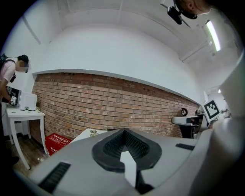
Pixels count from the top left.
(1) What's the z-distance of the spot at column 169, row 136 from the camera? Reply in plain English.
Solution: The camera is 81.7 centimetres from the spot at column 169, row 136.
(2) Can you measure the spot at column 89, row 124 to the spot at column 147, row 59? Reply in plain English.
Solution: About 124.7 centimetres.
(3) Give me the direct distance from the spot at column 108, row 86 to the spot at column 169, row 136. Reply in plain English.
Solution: Looks like 142.3 centimetres.
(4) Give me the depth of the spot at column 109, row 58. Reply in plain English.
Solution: I'd estimate 65.0 centimetres.
